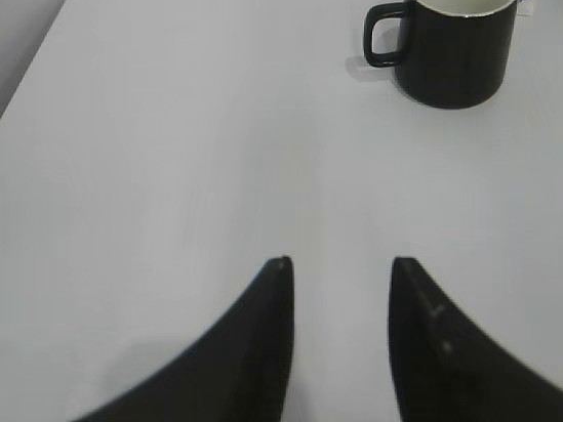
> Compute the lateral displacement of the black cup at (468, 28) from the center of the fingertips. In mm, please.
93 mm right.
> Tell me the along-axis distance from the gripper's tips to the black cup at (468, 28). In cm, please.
Roughly 26 cm.
